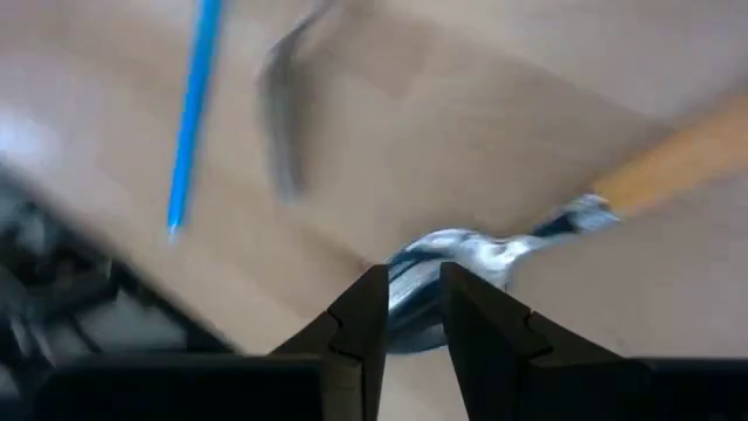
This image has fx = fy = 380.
**Question:** If the photo were mistakenly rotated 180 degrees and then flipped left-to-right, which side of centre would the orange wooden handle be on, right or left?
[a] right
[b] left
**Answer:** [a]

**Question:** To slide the orange wooden handle to the nearest side edge of the photo, which way should it move, right or left?
[a] left
[b] right
**Answer:** [b]

